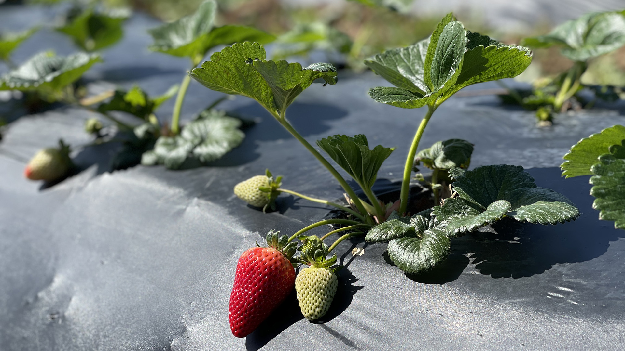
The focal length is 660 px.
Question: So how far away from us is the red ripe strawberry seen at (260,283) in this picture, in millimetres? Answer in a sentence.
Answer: From the look of it, the red ripe strawberry seen at (260,283) is 311 mm from the camera.

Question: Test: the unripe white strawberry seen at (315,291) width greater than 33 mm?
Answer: no

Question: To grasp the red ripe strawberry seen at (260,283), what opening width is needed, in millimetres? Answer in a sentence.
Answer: In reality, the red ripe strawberry seen at (260,283) is 26 mm wide.

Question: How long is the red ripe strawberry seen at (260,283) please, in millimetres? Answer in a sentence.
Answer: In the real world, the longest dimension of the red ripe strawberry seen at (260,283) is about 53 mm.

